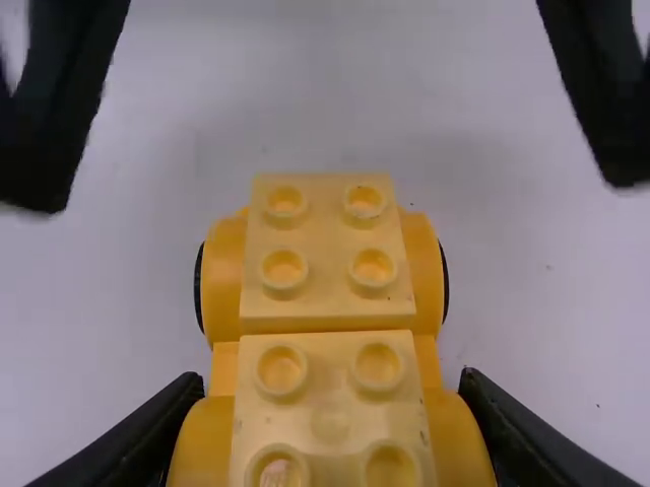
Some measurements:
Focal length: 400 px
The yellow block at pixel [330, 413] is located 3.2 cm from the end effector's fingertips.
